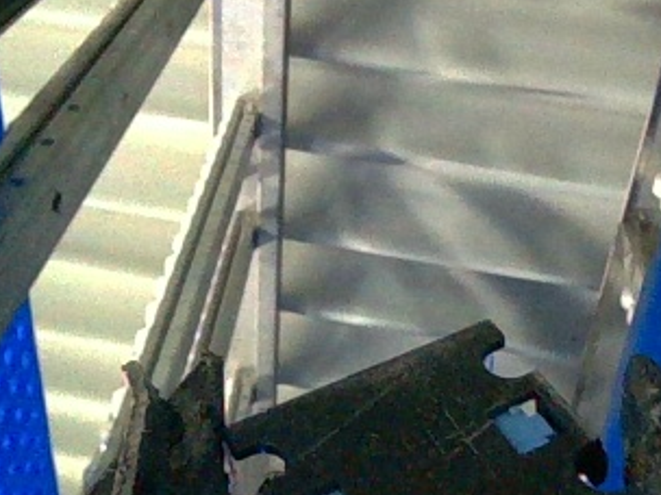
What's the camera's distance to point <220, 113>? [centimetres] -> 124
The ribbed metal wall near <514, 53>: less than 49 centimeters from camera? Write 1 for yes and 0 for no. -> 0
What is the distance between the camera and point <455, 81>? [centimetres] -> 117
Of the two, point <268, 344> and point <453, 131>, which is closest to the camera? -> point <453, 131>
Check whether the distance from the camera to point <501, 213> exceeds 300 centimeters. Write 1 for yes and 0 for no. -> 0
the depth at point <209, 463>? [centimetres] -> 9
